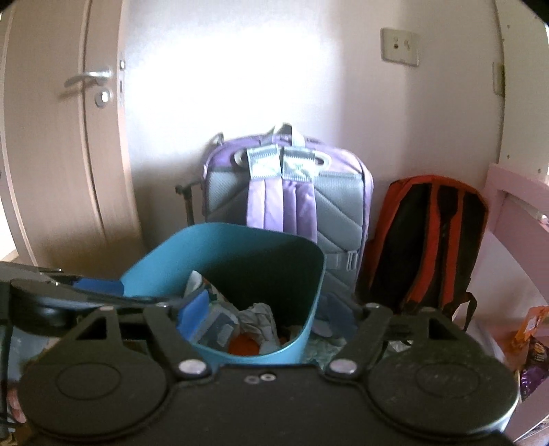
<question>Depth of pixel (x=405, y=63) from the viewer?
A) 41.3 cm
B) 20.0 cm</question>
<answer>A) 41.3 cm</answer>
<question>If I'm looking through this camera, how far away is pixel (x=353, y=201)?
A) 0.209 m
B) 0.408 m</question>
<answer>B) 0.408 m</answer>
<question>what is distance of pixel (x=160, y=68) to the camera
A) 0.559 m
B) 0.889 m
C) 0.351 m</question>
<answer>A) 0.559 m</answer>
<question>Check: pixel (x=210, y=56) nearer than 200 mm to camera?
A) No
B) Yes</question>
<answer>A) No</answer>
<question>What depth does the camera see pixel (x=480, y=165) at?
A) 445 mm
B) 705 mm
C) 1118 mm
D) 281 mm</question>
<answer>A) 445 mm</answer>
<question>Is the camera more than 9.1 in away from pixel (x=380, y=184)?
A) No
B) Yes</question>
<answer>B) Yes</answer>
